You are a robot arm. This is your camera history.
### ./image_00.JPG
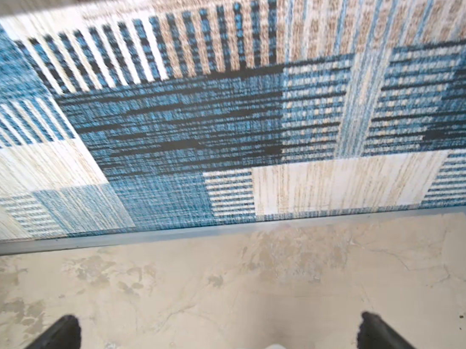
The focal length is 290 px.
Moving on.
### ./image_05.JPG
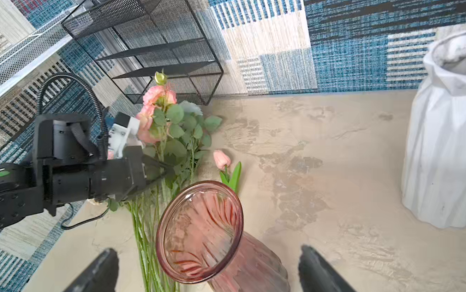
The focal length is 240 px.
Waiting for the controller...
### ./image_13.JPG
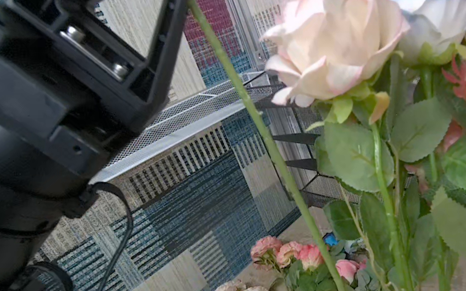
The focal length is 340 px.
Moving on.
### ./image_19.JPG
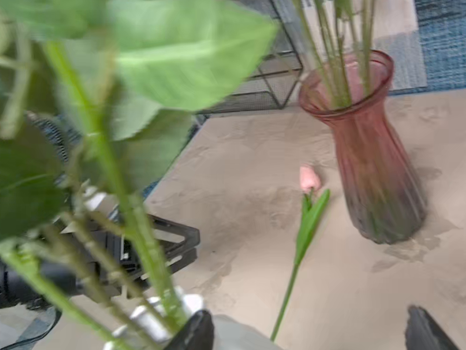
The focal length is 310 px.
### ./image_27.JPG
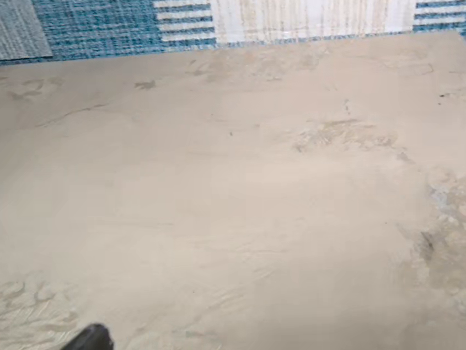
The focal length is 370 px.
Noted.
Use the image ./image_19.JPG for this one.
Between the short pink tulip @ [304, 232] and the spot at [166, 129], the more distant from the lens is the short pink tulip @ [304, 232].
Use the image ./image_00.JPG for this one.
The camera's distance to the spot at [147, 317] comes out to 39.8 cm.
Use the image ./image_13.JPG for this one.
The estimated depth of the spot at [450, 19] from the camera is 19.4 cm.
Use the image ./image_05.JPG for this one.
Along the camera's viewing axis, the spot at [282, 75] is 64.3 cm out.
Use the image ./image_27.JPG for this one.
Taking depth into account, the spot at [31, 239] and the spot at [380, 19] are 41.1 cm apart.
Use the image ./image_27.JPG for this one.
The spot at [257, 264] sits 24.4 cm from the camera.
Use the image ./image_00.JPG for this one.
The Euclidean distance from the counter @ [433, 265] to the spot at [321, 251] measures 14.3 cm.
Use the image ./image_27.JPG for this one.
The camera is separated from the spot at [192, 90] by 39.5 cm.
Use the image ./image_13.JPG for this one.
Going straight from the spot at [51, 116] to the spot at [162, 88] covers 4.8 cm.
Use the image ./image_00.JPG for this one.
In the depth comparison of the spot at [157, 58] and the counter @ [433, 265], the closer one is the spot at [157, 58].
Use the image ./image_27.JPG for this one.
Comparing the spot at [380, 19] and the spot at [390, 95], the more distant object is the spot at [380, 19].
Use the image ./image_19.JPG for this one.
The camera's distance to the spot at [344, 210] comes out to 46.5 cm.
